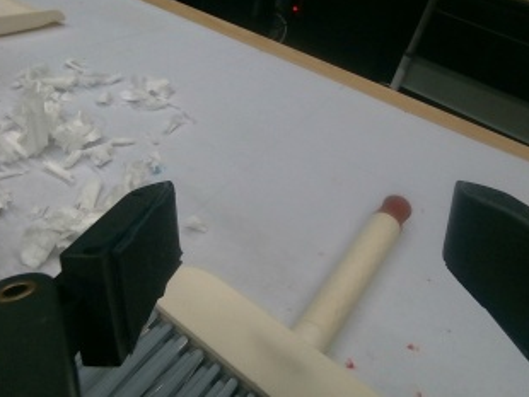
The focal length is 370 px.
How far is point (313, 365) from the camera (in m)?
0.17
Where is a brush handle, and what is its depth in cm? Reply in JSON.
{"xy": [325, 316], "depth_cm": 20.0}
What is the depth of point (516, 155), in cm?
43.0
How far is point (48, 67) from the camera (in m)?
0.34
